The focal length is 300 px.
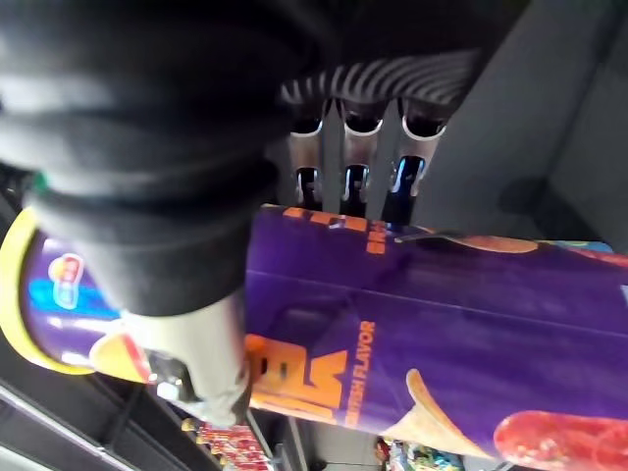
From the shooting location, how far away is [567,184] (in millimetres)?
367

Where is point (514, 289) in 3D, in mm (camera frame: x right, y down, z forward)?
(65, 13, 93)

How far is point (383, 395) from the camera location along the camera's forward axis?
0.09 metres

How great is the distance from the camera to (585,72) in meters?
0.32

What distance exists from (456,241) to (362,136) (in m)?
0.06

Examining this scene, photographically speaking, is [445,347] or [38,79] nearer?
[38,79]

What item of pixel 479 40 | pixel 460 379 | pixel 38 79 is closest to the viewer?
pixel 38 79

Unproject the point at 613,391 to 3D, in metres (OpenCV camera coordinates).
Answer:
(0.086, 0.040, 0.080)

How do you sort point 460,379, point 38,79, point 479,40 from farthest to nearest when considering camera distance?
point 460,379
point 479,40
point 38,79

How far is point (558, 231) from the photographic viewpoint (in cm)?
38.8

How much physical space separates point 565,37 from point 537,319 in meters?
0.38

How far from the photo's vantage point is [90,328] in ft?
0.34

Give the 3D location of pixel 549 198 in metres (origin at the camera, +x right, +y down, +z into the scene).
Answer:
(0.328, -0.065, 0.398)

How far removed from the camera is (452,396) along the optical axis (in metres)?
0.09

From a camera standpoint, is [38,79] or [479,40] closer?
[38,79]

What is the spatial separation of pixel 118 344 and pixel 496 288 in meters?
0.13

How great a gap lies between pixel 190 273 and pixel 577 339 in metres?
0.11

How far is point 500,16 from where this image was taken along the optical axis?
5.4 cm

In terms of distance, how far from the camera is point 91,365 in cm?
11.0

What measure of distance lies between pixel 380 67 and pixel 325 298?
6.5cm

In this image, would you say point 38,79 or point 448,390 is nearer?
point 38,79

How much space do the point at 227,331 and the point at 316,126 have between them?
0.304 feet

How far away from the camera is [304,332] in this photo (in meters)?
0.09
